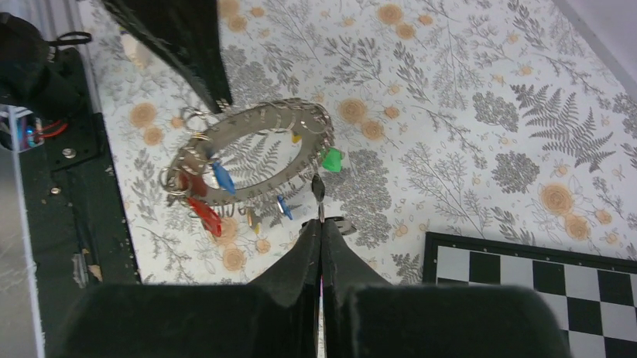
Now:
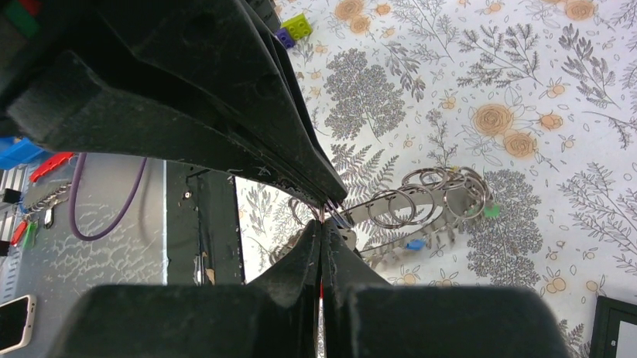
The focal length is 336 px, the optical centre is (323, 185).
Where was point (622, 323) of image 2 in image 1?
[439, 247]
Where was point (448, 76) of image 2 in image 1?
[317, 75]
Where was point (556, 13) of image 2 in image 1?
[391, 32]
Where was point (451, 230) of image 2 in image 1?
[328, 199]
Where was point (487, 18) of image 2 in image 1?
[343, 30]
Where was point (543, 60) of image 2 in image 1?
[384, 67]
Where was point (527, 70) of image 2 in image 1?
[374, 73]
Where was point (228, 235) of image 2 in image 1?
[114, 228]
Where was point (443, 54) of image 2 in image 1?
[311, 56]
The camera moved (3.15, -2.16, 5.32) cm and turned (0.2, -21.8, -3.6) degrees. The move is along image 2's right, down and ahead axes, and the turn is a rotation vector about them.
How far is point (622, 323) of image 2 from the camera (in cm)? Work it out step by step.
Match in image 1: (439, 247)
Lens distortion: small
Corrected for the turn = (439, 247) rotated by (-0.2, 21.8, 3.6) degrees = (608, 277)
Parallax in y = 277 - 323 = -46 px
Pixels from centre = 277 - 185 = 92 px
Depth = (focal length · move down - pixels from centre · move ahead) / parallax = (336 · (-2.16) - 92 · 5.32) / (-46) = (-725.76 - 489.44) / (-46) = -1215.2 / (-46) = 26.4 cm
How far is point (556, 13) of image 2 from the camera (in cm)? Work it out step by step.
Match in image 1: (391, 32)
Lens distortion: small
Corrected for the turn = (391, 32) rotated by (-0.2, 21.8, 3.6) degrees = (555, 16)
Parallax in y = 16 - 13 = 3 px, too small to triangulate
Depth ≈ 38.2 cm
